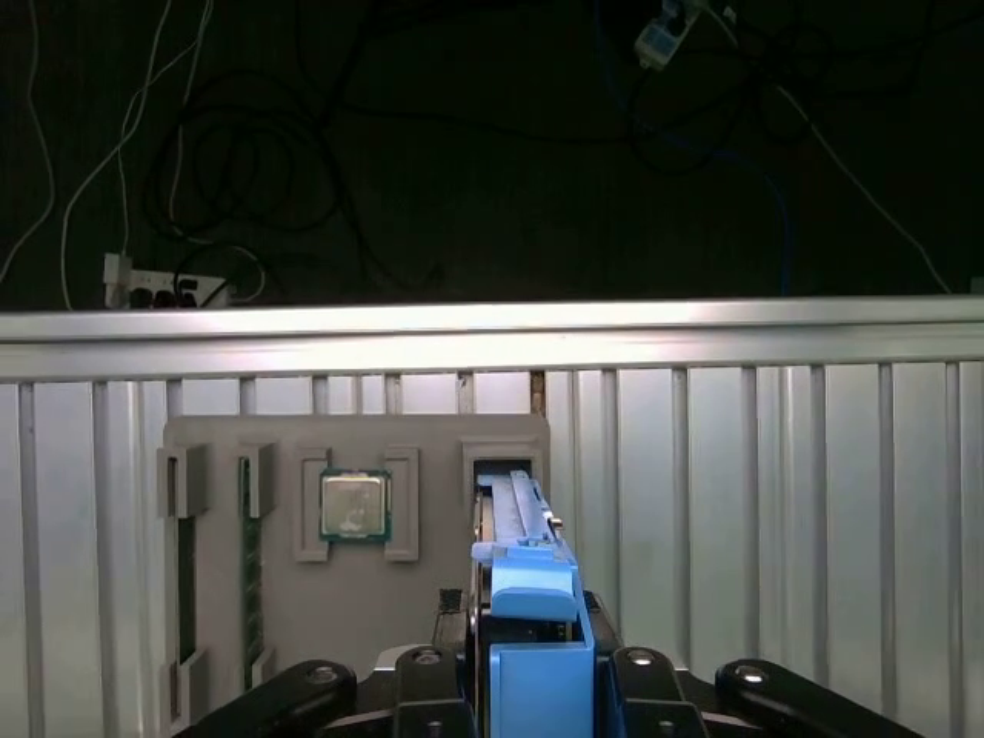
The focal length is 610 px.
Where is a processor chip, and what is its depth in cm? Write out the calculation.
Pixel: (354, 495)
Endpoints: (322, 505), (388, 505)
Span in the image = 388 − 322 = 66 px
Real span ≈ 3.4 cm
Distance from the camera = focal length × real span ÷ span in the image = 610 × 3.4 ÷ 66 = 31.4 cm
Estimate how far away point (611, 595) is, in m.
0.337
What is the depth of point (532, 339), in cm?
33.5
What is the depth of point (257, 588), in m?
0.317
